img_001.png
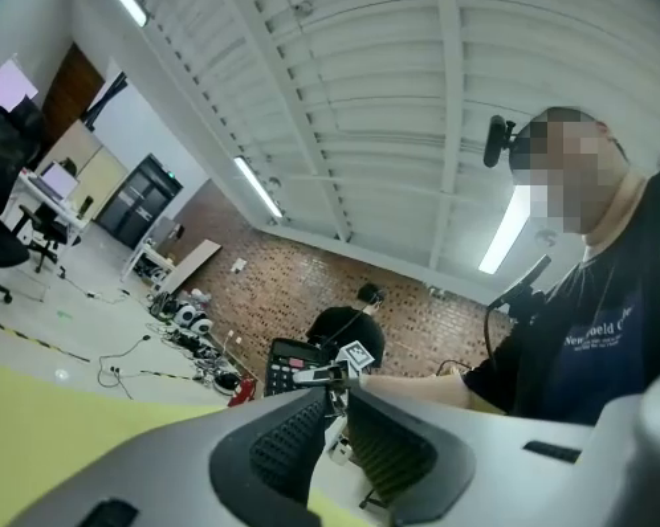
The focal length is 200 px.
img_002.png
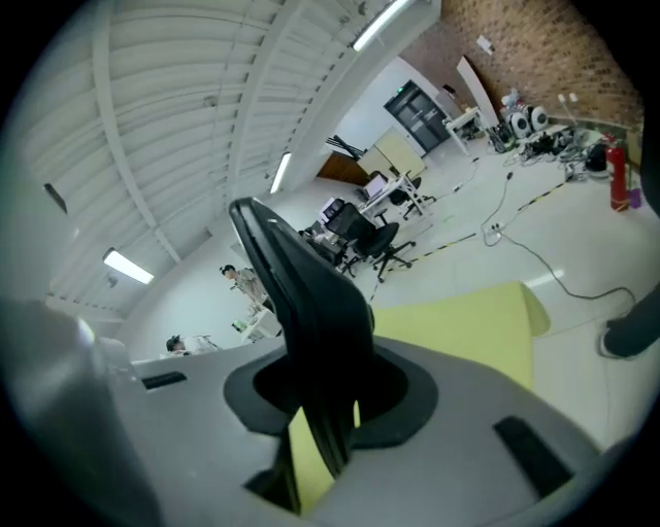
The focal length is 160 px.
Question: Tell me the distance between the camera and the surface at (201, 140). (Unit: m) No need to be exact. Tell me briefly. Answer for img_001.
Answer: It's 2.7 metres away.

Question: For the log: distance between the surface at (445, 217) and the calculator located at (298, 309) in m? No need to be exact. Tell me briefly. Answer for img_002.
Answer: It's about 2.3 metres.

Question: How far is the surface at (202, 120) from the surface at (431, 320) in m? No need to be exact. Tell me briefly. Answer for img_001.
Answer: That's roughly 4.4 metres.

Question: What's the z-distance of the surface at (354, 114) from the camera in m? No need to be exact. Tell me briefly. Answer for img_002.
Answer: That's 4.8 metres.

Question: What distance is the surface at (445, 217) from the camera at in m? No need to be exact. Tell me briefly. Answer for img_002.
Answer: Maybe 1.7 metres.

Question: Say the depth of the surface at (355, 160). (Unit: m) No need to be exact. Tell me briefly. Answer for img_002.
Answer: Around 5.4 metres.

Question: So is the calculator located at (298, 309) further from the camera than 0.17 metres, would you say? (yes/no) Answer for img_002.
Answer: No

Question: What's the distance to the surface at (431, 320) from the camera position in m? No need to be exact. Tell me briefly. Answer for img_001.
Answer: Depth: 2.3 metres.

